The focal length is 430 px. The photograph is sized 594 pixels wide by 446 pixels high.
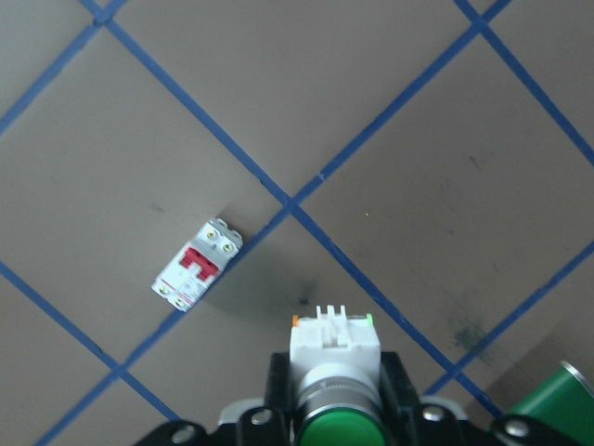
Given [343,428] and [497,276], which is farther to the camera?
[497,276]

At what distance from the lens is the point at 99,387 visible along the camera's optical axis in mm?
433

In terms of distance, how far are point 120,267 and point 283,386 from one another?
1.081 ft

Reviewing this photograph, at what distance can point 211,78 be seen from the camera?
0.387 m

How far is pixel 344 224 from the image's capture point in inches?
16.38

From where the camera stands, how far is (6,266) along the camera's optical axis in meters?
0.408

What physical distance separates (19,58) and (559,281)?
555 mm

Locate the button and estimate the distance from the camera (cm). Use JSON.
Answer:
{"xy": [340, 428], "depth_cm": 11.8}

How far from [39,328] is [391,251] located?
35.5cm

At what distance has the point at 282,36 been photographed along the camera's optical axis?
0.384m

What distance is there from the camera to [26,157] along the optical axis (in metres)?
0.393

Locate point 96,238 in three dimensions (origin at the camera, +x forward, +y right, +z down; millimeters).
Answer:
(408, -195, 17)

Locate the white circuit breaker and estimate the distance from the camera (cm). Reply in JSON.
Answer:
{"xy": [197, 266], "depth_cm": 37.5}

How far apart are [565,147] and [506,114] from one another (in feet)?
0.224

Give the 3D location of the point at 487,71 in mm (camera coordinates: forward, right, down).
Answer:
(397, 172, -138)

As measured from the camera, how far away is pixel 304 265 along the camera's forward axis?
0.421m

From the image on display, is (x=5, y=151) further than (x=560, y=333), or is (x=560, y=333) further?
(x=560, y=333)

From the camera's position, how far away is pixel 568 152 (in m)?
0.413
